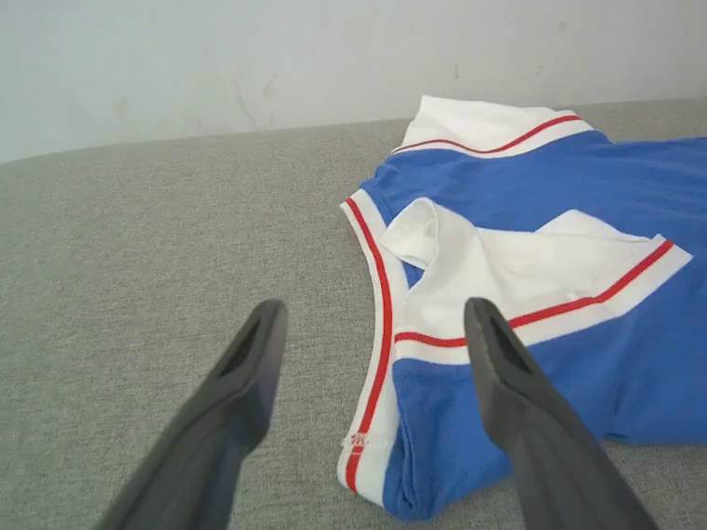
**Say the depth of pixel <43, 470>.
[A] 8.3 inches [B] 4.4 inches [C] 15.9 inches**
A

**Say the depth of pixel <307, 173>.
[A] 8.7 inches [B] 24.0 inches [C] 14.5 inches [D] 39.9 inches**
C

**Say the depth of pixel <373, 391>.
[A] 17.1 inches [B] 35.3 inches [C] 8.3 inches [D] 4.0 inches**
C

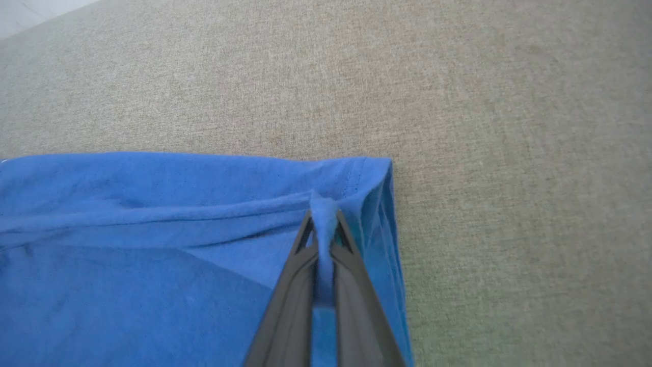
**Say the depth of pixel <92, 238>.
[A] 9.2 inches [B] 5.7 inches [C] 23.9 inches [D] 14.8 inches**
B

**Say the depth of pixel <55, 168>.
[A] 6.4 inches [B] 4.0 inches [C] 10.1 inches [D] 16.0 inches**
A

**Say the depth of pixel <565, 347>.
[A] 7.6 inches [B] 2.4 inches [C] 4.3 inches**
C

